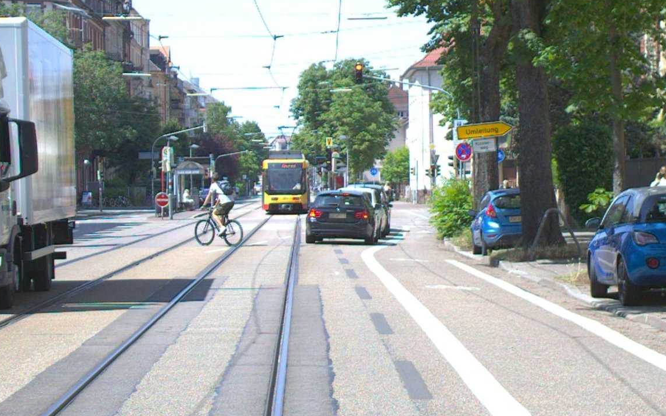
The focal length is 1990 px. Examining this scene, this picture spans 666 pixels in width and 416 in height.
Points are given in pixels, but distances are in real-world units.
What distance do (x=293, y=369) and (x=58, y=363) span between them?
1970 mm

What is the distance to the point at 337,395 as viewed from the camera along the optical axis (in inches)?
547

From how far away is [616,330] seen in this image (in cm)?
2007

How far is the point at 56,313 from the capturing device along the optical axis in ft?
74.3

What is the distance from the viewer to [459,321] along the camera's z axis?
68.7 feet

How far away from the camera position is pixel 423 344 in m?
18.3

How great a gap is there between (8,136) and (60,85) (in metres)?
1.56

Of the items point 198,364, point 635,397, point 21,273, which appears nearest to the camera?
point 635,397

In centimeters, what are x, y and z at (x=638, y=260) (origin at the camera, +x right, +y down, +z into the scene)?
(376, 64, 2453)

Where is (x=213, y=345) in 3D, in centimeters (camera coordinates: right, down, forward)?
(-108, 123, 1796)

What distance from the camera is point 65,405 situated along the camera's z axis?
1337 centimetres

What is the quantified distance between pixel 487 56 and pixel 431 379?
43665 millimetres

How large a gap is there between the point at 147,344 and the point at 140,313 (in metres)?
4.47

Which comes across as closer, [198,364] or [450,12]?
[198,364]

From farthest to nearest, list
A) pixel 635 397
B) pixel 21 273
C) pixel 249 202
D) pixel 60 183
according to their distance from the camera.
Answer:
1. pixel 249 202
2. pixel 60 183
3. pixel 21 273
4. pixel 635 397

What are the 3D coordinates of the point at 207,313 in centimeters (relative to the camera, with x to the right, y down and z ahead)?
(-143, 118, 2254)

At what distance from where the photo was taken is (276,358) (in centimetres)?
1646

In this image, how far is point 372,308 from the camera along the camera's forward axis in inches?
906

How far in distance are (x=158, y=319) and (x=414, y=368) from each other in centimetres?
608

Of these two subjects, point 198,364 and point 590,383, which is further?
point 198,364

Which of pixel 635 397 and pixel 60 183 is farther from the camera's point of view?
pixel 60 183

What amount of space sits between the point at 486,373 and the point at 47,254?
10.9 metres

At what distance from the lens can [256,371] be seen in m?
15.5
